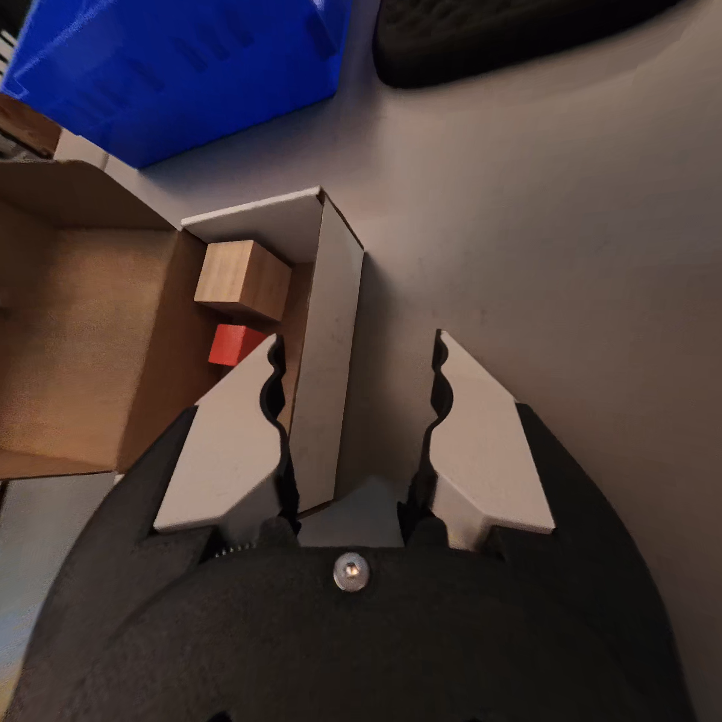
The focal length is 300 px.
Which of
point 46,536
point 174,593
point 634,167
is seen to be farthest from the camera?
point 46,536

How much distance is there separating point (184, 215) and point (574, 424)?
1.137ft

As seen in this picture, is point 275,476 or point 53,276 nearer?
point 275,476

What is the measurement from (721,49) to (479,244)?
5.10 inches

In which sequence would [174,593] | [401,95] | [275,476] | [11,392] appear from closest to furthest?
[174,593] → [275,476] → [11,392] → [401,95]

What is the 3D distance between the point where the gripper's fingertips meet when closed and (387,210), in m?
0.094

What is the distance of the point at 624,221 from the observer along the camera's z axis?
139 mm

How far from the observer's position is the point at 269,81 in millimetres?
227

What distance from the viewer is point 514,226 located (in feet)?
0.522

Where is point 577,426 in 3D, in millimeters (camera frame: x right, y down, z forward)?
(93, 28, 130)

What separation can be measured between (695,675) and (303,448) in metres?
0.157

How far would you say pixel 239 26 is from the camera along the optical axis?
0.193 metres

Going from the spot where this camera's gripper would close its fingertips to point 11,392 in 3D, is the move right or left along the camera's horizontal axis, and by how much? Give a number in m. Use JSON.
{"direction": "left", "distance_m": 0.205}

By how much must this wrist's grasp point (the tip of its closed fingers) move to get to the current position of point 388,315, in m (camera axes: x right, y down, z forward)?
(0.017, -0.012, 0.025)

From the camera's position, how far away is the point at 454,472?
70 millimetres

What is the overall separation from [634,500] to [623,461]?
0.047 ft

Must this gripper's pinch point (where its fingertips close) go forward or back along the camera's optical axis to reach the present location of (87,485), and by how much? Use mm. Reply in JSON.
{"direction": "forward", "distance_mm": 101}

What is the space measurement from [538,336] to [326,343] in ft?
0.335

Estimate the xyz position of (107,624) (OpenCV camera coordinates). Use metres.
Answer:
(-0.040, 0.041, 0.048)

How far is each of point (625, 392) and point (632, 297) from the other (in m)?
0.042

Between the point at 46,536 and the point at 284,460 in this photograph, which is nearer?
the point at 284,460

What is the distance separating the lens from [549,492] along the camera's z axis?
66 millimetres

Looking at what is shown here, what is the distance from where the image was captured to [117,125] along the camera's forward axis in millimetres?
282

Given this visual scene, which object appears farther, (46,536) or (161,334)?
(46,536)

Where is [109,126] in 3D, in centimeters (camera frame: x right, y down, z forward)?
(-23.6, -22.0, 28.4)

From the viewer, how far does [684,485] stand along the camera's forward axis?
0.113 m

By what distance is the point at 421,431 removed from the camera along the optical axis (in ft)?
0.510
